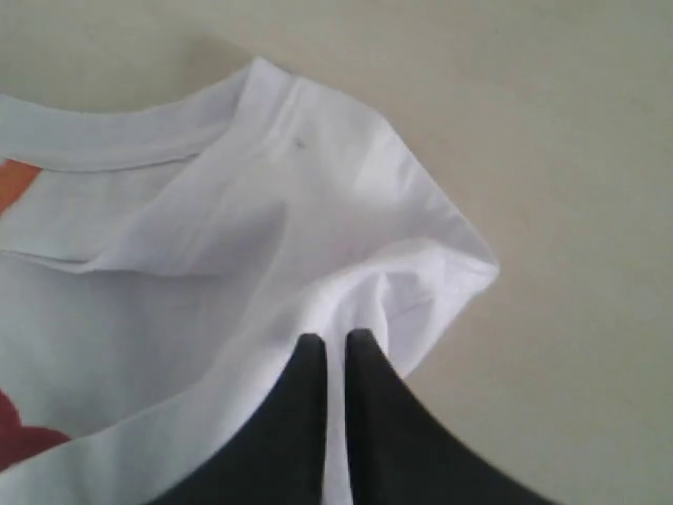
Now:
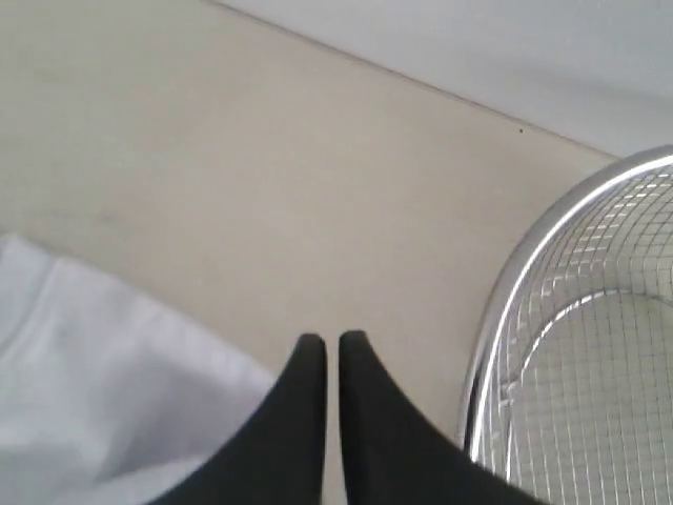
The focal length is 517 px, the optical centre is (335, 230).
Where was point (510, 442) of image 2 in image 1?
out of view
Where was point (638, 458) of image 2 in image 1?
out of view
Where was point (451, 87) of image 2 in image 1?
out of view
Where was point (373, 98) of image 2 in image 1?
out of view
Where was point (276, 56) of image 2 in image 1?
out of view
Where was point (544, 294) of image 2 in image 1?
out of view
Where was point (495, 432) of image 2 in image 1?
out of view
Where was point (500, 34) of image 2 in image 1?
out of view
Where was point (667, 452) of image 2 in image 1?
out of view
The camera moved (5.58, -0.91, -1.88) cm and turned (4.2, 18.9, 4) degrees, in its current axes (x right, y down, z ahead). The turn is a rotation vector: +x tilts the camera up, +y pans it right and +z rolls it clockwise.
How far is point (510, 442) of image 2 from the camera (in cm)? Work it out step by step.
Same point in image 1: out of view, so can't triangulate
Estimated depth: about 22.0 cm
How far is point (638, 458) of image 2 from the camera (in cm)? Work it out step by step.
Same point in image 1: out of view, so can't triangulate
Estimated depth: about 23.0 cm
